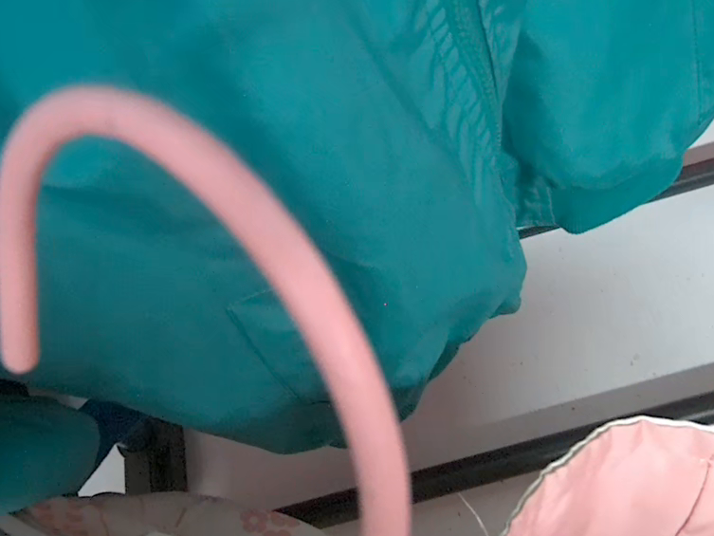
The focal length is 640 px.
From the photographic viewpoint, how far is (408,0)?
0.169m

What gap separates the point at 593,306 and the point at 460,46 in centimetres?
32.8

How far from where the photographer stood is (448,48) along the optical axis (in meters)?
0.192

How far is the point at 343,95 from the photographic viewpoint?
0.168 m

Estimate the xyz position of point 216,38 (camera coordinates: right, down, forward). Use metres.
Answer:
(-0.030, -0.047, 0.140)

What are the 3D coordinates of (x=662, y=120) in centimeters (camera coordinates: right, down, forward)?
(14.3, -6.4, 29.9)

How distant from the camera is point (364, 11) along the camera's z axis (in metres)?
0.164

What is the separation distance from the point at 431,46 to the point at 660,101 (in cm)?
15.5

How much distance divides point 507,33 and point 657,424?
0.449 ft

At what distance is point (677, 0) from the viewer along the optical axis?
253 mm

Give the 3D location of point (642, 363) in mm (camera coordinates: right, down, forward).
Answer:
(205, 65, 454)

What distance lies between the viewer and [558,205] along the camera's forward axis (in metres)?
0.348

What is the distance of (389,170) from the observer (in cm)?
19.5

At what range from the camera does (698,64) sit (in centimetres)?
27.8

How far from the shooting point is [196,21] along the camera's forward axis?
0.135 meters
